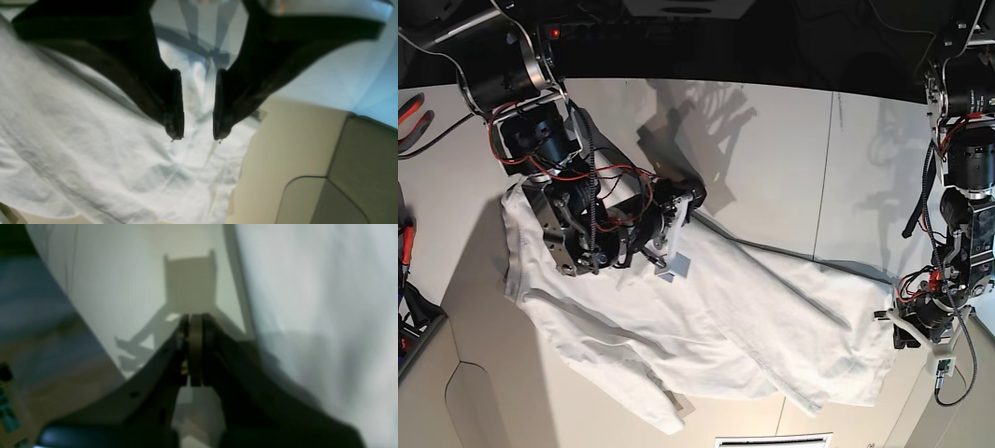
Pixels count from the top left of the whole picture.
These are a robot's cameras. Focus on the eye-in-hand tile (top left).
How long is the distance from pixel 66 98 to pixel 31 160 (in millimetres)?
102

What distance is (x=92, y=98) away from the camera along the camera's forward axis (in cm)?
20.3

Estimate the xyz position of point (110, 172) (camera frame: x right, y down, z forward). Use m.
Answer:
(-0.119, 0.084, 0.225)

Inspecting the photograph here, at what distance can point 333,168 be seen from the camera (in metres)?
0.264

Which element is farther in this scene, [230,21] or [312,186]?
[312,186]

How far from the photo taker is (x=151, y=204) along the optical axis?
0.790 ft

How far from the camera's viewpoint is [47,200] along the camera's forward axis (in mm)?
241

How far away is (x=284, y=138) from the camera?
251 millimetres

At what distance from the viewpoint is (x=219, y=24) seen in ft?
0.635

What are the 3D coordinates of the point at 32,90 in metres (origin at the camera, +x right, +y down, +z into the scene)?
(-0.197, -0.024, 0.196)

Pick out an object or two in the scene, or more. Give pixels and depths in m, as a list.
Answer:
- t-shirt [77,139]: 0.213 m

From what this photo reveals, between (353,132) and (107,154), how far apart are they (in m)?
0.339

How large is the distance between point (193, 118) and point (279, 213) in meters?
0.249

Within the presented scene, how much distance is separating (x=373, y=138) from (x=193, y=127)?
223 mm

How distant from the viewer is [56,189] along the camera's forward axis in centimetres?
23.4

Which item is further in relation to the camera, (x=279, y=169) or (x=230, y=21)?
(x=279, y=169)

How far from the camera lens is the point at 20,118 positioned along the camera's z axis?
0.205 meters
